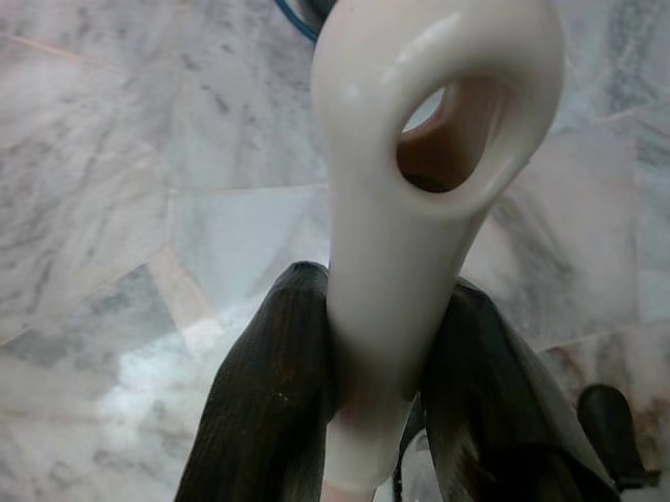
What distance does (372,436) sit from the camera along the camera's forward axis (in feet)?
0.305

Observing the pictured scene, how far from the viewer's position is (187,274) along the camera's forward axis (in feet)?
2.288

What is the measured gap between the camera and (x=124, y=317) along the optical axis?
27.62 inches

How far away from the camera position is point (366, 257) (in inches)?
2.41

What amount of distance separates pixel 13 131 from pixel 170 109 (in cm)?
33.2

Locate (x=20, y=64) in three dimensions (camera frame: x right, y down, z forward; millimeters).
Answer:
(-639, -370, 844)

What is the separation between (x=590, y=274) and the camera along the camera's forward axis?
646mm

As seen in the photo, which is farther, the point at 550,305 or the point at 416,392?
the point at 550,305

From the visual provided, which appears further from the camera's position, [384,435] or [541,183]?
[541,183]

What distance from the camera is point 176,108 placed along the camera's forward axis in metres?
0.759

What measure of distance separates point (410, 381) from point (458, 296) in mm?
19

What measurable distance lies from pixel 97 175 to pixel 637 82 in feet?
3.070

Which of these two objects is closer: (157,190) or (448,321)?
(448,321)

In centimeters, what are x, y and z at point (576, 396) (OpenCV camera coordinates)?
(34.7, 21.7, 62.1)

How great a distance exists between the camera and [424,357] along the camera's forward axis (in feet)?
0.251

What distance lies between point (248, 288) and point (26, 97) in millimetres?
611

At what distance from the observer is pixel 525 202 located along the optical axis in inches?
26.52
